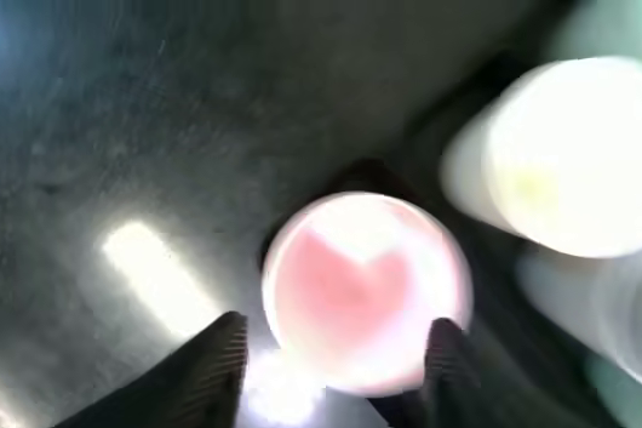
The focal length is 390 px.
What is the depth value of the pink cup at pixel (365, 279)? Answer in a sentence.

In camera coordinates, the pink cup at pixel (365, 279) has a depth of 17.0 cm.

Is the pink cup at pixel (365, 279) found on the right side of the jaws from the camera's view?

yes

What about the white cup at pixel (566, 163), within 30 cm of the jaw tips?

yes

